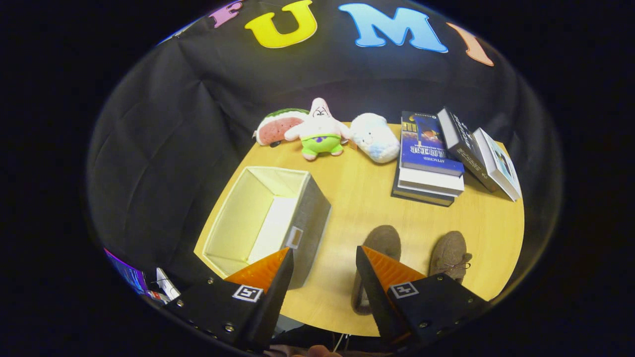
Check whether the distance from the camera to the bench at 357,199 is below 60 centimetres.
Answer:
Yes.
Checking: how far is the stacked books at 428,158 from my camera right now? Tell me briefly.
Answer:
The depth is 30.3 centimetres.
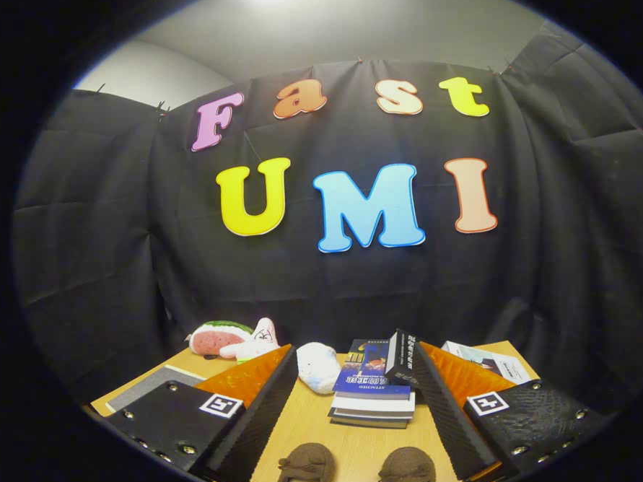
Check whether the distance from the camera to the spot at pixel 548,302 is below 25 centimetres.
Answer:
No.
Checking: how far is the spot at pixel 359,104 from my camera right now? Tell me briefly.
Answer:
The depth is 80.2 centimetres.
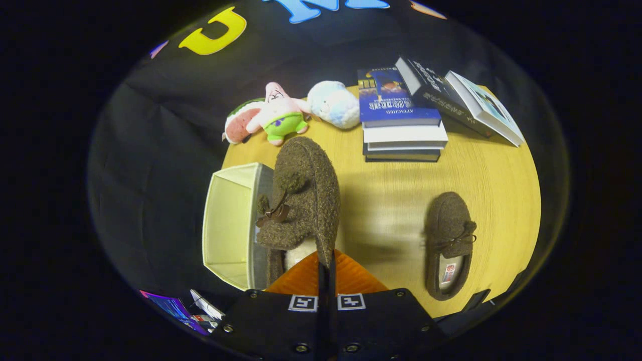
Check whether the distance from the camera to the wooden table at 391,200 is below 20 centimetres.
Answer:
No.
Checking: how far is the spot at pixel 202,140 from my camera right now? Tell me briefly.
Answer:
The depth is 83.0 centimetres.
